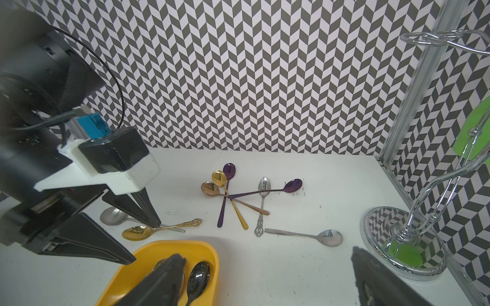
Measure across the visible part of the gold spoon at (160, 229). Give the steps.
True size ≈ 17.1 cm
Edge pixels: (122, 235), (200, 223)
Size in the image = √((200 - 122)² + (235 - 223)²) = 79 px
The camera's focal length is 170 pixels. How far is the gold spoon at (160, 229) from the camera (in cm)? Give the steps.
Distance from the camera = focal length × true size / size in the image = 170 × 17.1 / 79 = 36.8 cm
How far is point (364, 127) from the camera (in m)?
0.573
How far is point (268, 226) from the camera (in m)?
0.406
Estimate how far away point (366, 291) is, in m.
0.078
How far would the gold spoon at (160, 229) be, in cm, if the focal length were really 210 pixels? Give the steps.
Distance from the camera = focal length × true size / size in the image = 210 × 17.1 / 79 = 45.5 cm
